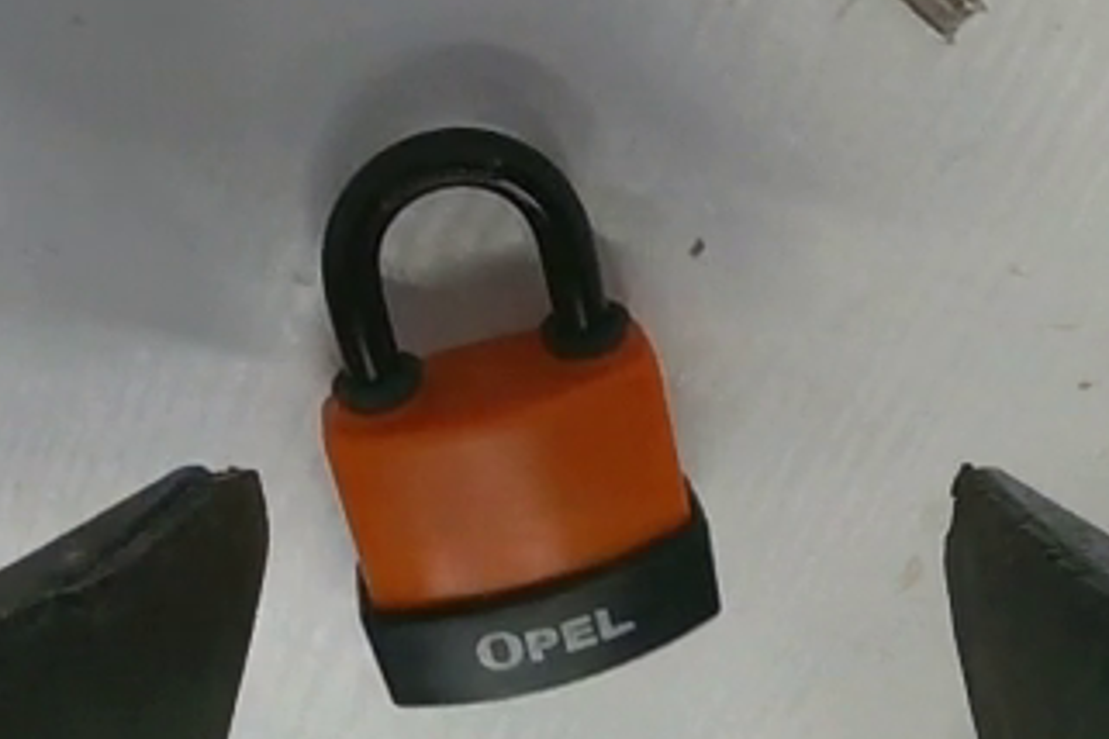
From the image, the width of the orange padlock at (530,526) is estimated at 4.1 cm.
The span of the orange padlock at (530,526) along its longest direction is 7.2 cm.
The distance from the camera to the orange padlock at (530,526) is 16.4 cm.
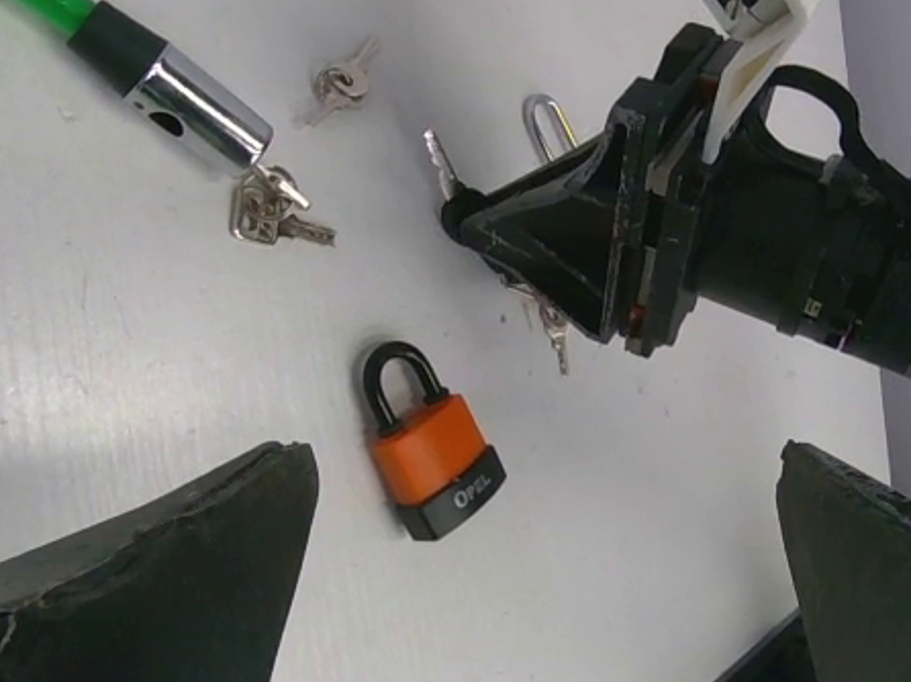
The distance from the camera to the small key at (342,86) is 29.6 cm.
